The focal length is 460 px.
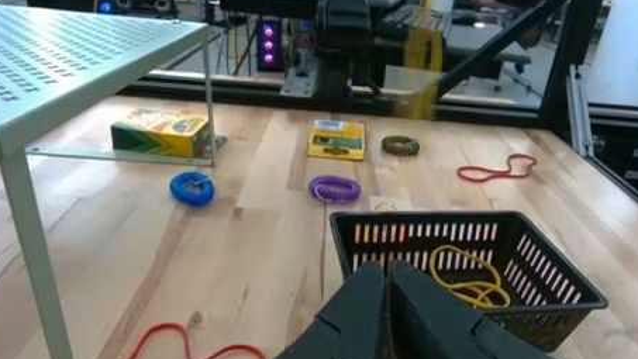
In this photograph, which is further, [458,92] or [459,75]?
[458,92]

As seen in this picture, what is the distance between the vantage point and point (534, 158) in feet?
2.034

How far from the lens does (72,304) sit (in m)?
0.313

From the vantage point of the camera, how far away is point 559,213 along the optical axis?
1.576 feet

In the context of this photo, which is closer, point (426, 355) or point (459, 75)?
point (426, 355)

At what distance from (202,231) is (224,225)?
21 mm

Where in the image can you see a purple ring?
(337, 190)

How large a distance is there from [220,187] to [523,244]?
0.300 meters

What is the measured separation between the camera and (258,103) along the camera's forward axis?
76.0 cm

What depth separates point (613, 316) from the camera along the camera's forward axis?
33.0cm

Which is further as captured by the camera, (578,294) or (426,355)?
(578,294)

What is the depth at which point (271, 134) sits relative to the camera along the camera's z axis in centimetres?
64.0

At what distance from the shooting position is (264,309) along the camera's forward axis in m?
0.320

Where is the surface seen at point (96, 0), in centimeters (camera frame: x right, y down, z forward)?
(-210.6, -169.5, 449.6)

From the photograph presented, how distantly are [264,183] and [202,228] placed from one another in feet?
0.355

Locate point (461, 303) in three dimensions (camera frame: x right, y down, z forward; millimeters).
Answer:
(26, 22, 80)

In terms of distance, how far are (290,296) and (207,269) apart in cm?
7.1

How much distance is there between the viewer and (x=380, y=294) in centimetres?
8.4
